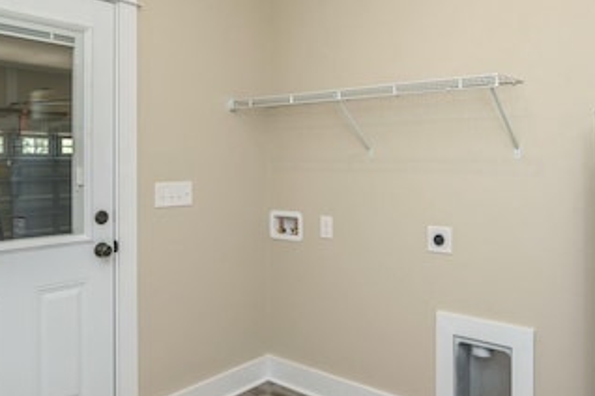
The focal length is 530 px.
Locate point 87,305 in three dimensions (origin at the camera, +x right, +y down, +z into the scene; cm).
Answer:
(-91, 46, 241)

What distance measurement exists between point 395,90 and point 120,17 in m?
1.29

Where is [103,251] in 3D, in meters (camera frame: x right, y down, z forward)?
(-0.84, 0.22, 2.42)

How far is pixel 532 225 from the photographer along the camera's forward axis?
6.98ft

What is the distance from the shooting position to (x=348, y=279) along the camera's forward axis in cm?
279

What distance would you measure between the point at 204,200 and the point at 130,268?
51 centimetres

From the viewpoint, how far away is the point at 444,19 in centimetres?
232

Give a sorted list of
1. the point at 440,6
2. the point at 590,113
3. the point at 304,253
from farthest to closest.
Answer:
the point at 304,253 → the point at 440,6 → the point at 590,113

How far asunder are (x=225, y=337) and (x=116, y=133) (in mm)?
1265

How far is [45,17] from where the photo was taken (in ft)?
7.12

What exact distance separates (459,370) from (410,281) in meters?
0.45

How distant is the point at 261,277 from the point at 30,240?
4.32 ft

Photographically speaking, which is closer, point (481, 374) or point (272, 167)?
point (481, 374)

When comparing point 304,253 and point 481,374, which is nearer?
point 481,374

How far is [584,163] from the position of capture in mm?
1974

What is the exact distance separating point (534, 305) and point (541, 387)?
34cm

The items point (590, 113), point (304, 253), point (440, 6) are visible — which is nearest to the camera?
point (590, 113)

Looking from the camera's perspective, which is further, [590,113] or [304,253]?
[304,253]

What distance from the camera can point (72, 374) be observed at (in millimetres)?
2391

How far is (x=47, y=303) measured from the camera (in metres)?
2.30

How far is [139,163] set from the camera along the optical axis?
2.51m

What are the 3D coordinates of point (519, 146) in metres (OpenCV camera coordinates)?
(0.93, -0.22, 2.13)

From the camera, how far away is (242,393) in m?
3.04
